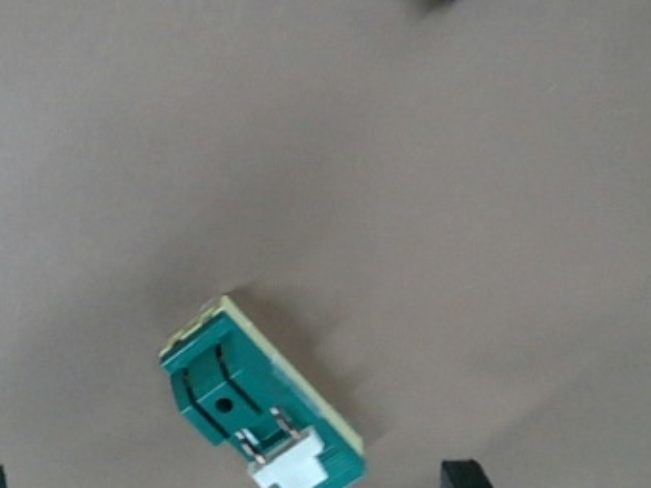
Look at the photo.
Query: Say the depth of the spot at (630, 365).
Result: around 41.8cm
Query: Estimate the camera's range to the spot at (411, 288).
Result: around 39.2cm
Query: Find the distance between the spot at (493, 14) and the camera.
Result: around 34.1cm
